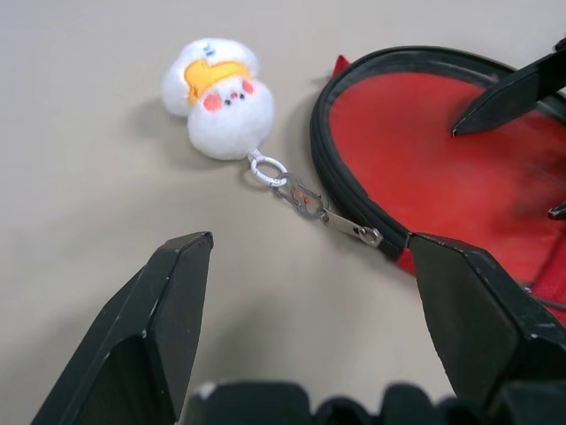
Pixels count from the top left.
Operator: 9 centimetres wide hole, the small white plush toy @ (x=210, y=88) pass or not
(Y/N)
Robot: Y
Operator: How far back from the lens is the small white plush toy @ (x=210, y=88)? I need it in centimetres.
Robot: About 16.6 centimetres.
